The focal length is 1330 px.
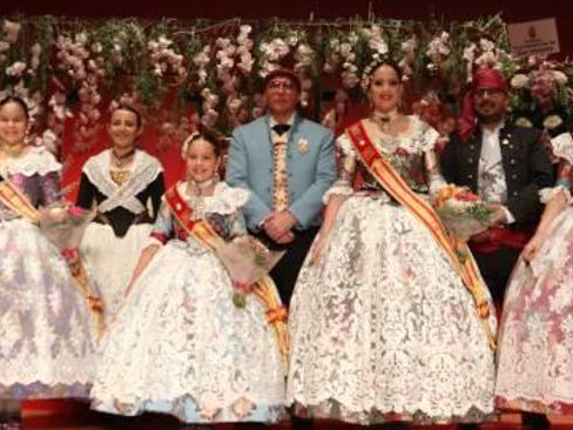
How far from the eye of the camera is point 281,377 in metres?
5.36

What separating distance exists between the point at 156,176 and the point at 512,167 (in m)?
1.66

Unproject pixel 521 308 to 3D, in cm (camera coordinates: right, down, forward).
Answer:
(92, 36, 515)

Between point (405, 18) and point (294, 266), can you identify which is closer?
point (294, 266)

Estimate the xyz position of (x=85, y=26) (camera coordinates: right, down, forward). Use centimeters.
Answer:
(-101, -94, 671)

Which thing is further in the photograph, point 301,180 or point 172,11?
point 172,11

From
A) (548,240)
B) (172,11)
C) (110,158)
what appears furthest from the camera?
(172,11)

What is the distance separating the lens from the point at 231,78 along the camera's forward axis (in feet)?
21.8

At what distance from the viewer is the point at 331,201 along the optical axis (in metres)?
5.47

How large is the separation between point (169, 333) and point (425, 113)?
6.48ft

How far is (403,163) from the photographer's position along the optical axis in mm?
5449

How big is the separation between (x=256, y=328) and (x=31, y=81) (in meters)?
2.07

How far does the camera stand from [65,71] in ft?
22.2

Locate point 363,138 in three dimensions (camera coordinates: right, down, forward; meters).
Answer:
(0.32, -0.32, 5.51)

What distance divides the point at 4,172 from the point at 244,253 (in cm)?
114

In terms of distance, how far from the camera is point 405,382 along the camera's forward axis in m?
5.02

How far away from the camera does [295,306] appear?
214 inches

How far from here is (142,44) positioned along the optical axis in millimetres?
6611

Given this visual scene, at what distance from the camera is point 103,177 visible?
20.3ft

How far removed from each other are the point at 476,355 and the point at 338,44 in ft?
6.56

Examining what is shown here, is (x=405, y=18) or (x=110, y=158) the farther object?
(x=405, y=18)

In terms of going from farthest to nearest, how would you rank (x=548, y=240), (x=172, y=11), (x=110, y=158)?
(x=172, y=11), (x=110, y=158), (x=548, y=240)

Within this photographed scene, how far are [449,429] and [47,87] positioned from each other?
2.70 m
